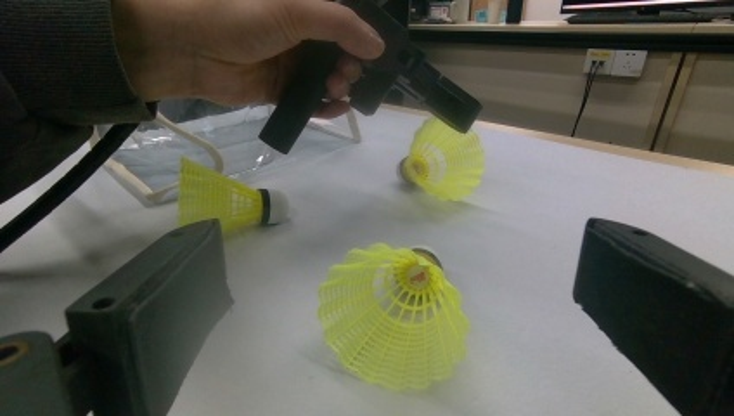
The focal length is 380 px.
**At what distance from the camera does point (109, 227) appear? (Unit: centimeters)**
Roughly 29.5 centimeters.

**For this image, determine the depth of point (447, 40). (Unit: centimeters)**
Roughly 180.7 centimeters.

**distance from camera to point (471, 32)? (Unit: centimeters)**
Roughly 170.6 centimeters.

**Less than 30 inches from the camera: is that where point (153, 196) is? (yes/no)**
Yes.

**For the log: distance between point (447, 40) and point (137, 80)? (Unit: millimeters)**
Roughly 1833 millimeters.

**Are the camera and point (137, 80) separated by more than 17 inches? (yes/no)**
No.

